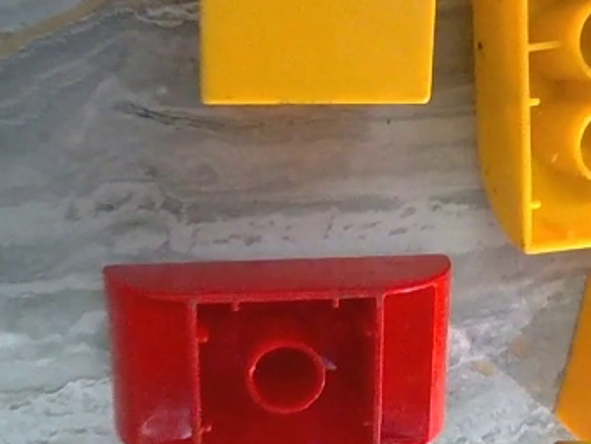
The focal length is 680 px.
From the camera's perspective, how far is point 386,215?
0.431 ft

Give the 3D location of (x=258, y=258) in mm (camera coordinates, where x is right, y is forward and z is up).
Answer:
(-7, 131, -7)

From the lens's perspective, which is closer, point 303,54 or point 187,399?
point 303,54

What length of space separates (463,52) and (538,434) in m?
0.080

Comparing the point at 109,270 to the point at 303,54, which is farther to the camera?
the point at 109,270

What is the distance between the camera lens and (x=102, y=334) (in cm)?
13.0

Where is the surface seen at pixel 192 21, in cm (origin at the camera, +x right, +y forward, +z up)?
(-1.8, 12.0, 3.6)

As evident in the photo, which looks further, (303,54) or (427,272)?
(427,272)

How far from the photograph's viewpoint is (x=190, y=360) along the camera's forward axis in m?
0.110

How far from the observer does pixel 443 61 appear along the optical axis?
12.6 centimetres

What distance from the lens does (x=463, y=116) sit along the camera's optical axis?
0.423ft

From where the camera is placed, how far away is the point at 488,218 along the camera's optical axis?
0.439 ft

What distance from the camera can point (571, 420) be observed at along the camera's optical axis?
5.45 inches

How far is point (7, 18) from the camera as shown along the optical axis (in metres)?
0.116

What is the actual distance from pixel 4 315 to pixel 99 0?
6.2cm

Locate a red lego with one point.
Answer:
(277, 361)

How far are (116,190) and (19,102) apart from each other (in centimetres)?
2.4
